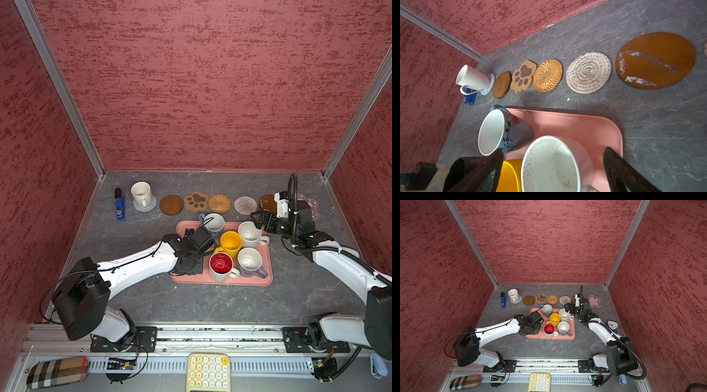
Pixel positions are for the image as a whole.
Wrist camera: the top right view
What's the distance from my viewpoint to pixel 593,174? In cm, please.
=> 18.1 cm.
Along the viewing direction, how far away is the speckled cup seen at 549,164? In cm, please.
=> 21.3 cm.
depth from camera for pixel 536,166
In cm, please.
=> 17.9 cm.
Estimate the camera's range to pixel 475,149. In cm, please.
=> 40.1 cm.
